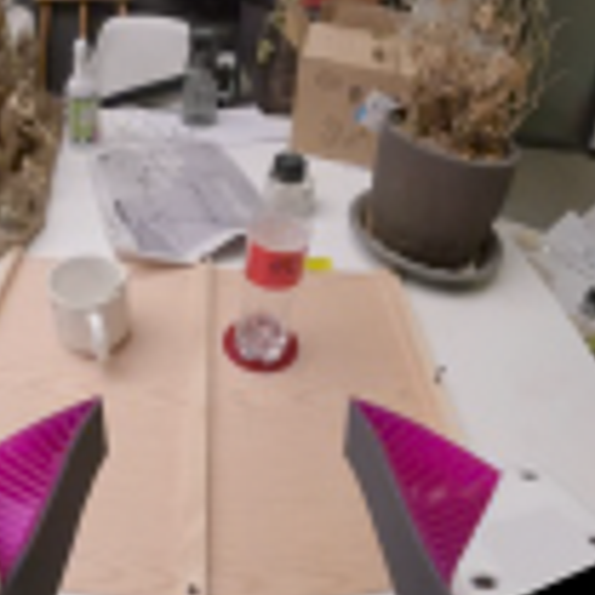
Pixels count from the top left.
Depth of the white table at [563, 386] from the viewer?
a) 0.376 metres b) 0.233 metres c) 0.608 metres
c) 0.608 metres
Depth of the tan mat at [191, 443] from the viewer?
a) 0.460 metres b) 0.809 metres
a) 0.460 metres
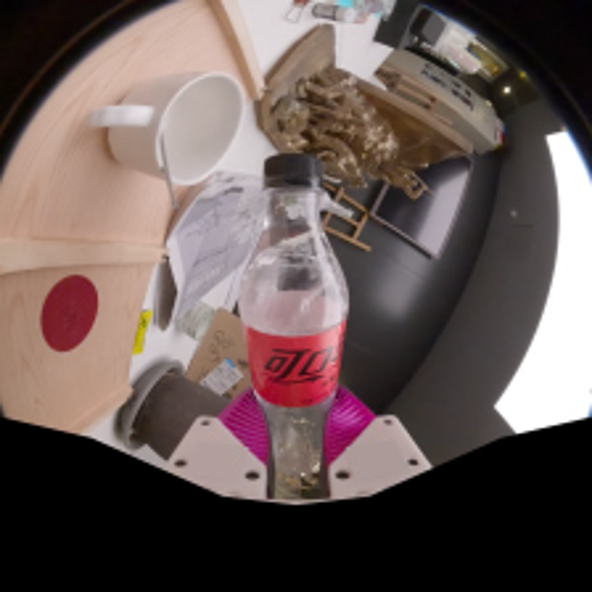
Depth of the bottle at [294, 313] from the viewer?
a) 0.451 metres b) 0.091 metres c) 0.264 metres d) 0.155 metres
b) 0.091 metres
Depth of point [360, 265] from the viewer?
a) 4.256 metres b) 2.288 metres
b) 2.288 metres
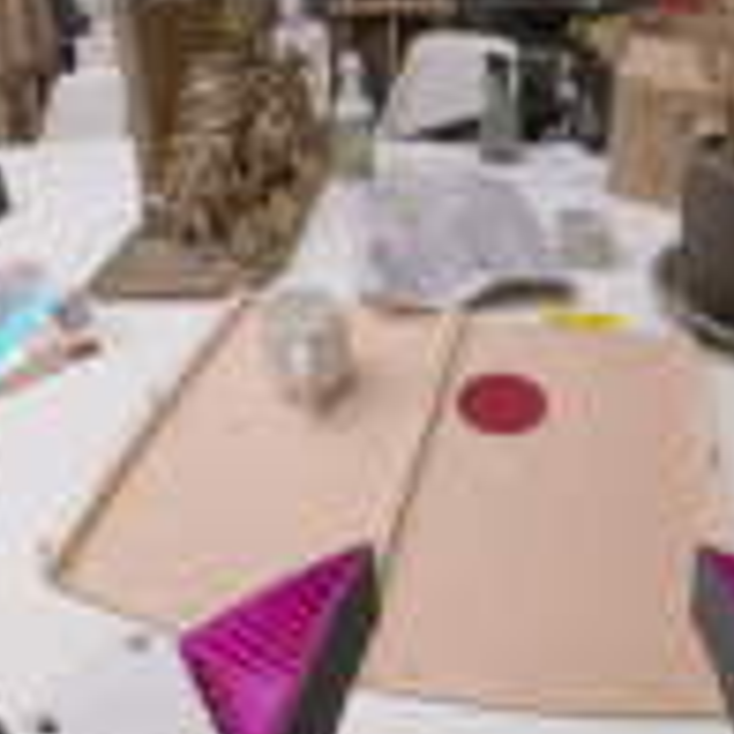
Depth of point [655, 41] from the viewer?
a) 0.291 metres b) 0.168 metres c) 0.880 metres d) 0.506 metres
c) 0.880 metres
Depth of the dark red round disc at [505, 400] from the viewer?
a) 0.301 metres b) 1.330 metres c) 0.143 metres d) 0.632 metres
d) 0.632 metres
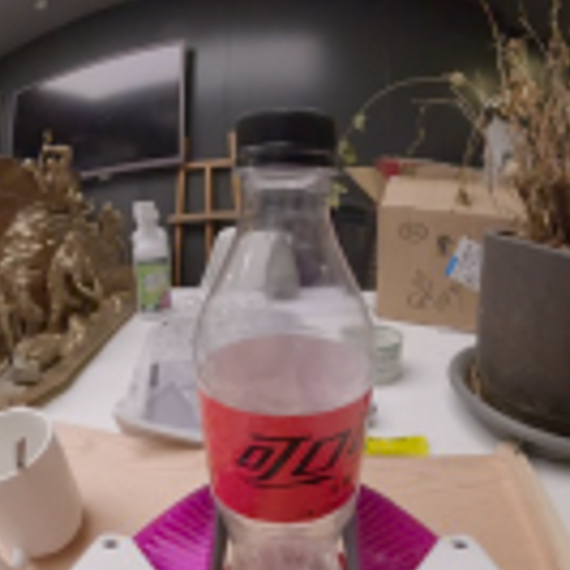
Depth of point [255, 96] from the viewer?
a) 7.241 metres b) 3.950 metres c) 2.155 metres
c) 2.155 metres
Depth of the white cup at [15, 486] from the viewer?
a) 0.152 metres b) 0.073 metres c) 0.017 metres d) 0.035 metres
a) 0.152 metres
